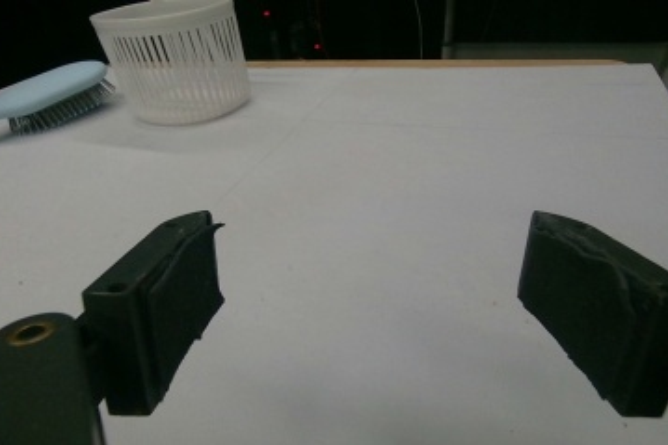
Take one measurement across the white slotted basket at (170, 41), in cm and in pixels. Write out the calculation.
True span ~ 11.5 cm
Opposite edges: (116, 73), (241, 46)
Span in the image = sqrt((241 - 116)**2 + (73 - 46)**2) = 128 px
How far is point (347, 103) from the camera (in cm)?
37.8
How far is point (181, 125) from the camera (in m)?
0.378
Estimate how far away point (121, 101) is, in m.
0.461
